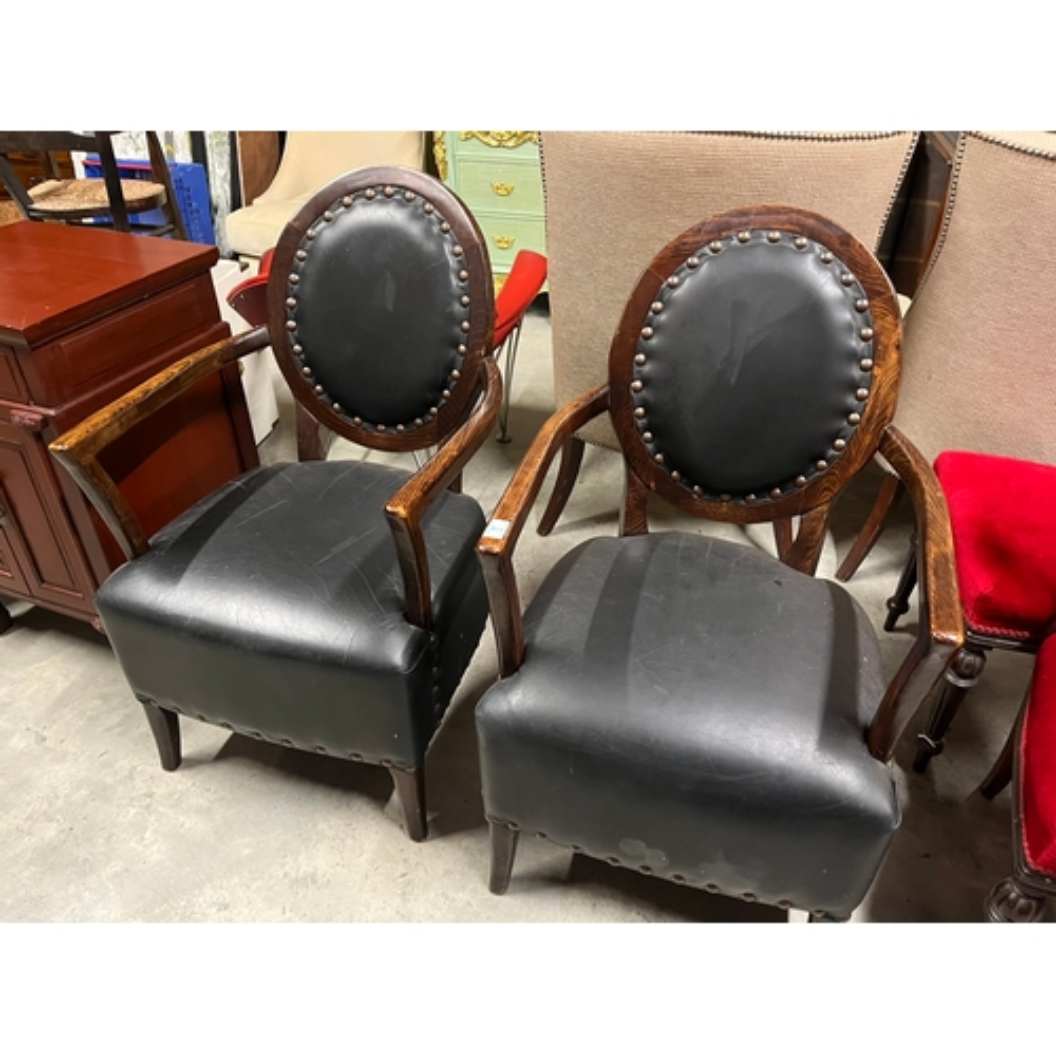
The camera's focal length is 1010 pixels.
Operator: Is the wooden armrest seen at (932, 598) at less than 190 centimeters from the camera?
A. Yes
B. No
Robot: A
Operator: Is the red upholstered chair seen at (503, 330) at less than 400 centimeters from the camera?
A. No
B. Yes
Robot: B
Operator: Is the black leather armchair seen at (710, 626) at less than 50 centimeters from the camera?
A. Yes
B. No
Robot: B
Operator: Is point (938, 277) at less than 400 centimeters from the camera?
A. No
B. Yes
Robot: B
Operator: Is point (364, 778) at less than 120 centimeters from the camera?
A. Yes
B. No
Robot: B
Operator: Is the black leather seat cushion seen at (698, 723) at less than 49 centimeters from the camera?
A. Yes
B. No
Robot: B
